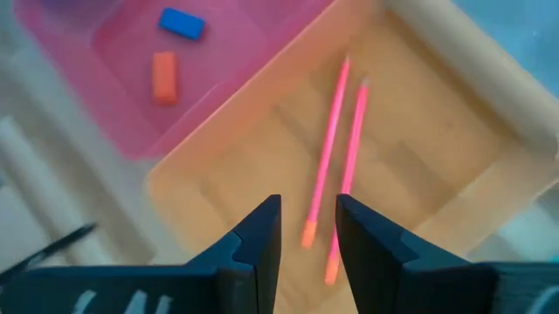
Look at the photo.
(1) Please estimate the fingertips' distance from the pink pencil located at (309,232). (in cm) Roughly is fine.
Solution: 15
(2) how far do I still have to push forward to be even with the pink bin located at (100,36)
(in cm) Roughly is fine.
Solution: 23
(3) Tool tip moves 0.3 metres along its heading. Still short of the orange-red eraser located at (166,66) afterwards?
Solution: No.
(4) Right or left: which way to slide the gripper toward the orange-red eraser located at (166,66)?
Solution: left
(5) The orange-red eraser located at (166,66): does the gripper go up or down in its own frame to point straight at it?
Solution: up
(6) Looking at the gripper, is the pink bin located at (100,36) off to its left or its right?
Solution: left
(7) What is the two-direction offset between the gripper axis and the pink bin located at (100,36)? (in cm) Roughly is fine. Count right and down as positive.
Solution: -21, -7
